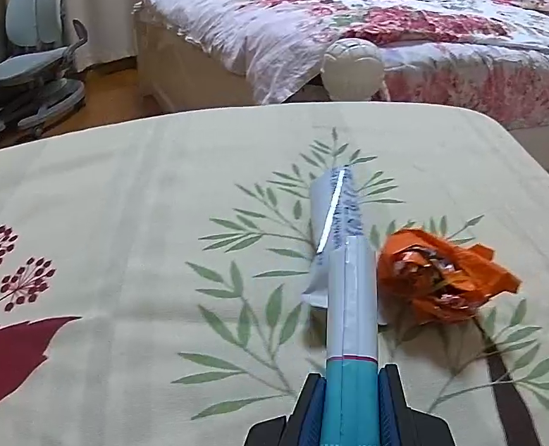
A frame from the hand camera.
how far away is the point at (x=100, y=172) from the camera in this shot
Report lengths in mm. 324
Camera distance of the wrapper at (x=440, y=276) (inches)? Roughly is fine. 7
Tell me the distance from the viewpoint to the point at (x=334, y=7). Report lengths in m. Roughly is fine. 0.76
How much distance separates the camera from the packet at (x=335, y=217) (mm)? 218
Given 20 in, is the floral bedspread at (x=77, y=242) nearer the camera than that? yes
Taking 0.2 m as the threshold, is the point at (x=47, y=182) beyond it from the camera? yes
